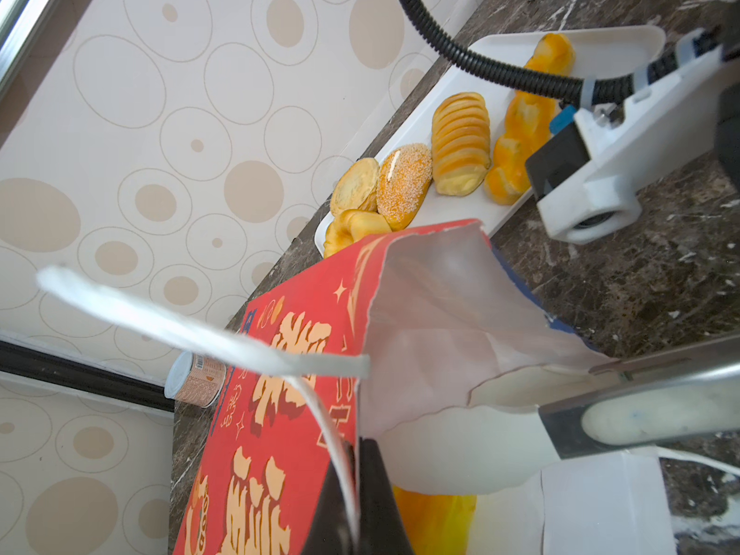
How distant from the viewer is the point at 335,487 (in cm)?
7.4

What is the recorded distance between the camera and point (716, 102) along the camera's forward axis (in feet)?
0.386

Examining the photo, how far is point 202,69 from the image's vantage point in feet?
1.500

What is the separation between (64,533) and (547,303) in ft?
2.081

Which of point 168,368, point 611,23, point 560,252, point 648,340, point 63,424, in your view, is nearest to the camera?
point 648,340

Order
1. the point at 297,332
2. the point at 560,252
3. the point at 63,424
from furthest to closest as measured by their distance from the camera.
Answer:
1. the point at 63,424
2. the point at 560,252
3. the point at 297,332

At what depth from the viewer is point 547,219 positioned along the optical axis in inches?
6.38

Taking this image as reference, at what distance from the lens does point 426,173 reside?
1.232 ft

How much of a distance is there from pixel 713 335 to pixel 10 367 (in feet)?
2.738

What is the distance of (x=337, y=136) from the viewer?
1.924ft

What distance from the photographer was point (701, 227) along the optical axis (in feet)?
0.728

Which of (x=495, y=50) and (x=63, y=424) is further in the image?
(x=63, y=424)

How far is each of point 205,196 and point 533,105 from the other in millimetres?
494

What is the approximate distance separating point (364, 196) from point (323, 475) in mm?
349

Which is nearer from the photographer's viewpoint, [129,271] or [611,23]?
[611,23]

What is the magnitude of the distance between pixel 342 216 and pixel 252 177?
27.3 centimetres

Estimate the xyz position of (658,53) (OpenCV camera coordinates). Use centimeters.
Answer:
(25.2, -18.4, 28.9)

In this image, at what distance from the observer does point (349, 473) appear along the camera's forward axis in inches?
3.01

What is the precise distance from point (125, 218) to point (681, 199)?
671mm

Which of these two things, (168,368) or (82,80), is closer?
(82,80)

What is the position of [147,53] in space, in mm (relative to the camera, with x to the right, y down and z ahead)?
(-309, -290, 421)

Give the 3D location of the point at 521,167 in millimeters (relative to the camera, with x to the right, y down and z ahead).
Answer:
(140, -96, 302)

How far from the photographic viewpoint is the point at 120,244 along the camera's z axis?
50.2cm
